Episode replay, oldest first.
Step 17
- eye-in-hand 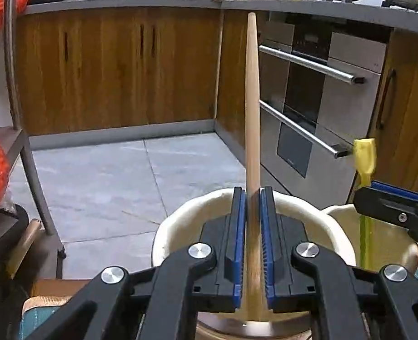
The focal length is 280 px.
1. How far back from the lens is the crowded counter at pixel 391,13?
approx. 43.4 cm
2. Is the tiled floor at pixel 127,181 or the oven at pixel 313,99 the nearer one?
the oven
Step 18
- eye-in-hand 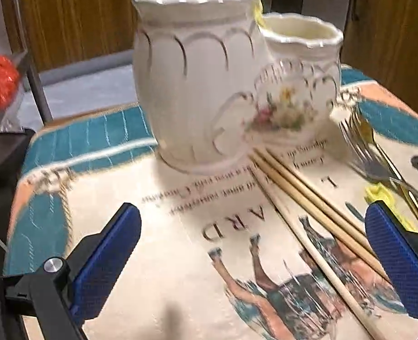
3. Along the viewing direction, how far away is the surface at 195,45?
approx. 14.3 cm
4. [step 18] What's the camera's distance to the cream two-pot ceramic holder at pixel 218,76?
approx. 15.5 cm
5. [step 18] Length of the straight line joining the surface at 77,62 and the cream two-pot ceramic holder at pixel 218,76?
approx. 155.6 cm
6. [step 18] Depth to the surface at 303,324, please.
approx. 13.2 cm
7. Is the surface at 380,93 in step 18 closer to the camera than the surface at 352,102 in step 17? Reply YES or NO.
YES
